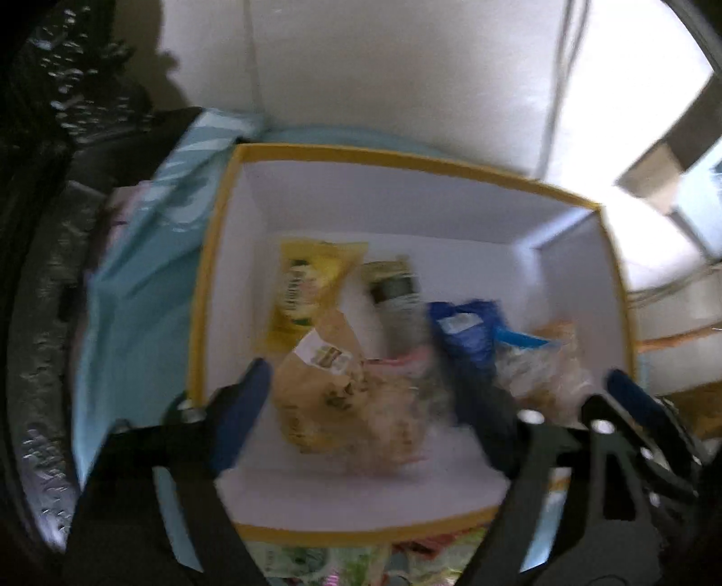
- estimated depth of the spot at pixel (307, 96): 22.3 centimetres
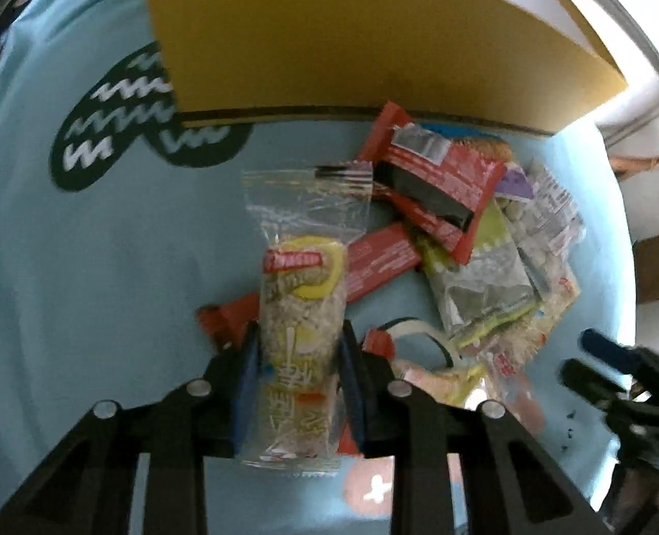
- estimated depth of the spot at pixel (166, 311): 14.7 centimetres
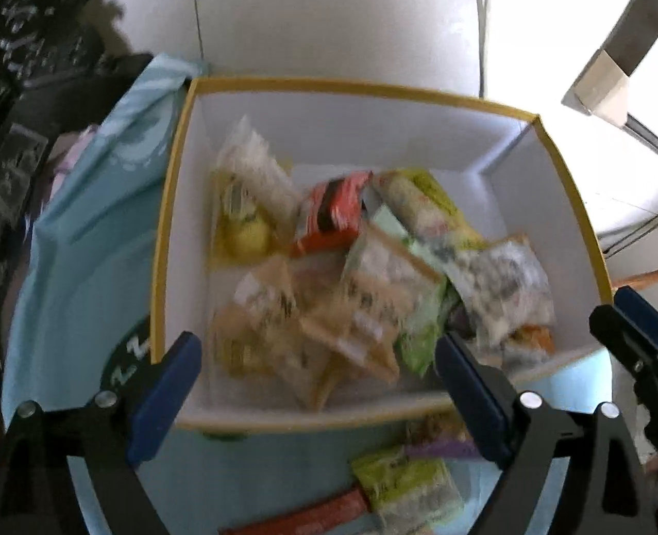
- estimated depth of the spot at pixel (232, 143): 20.4 centimetres
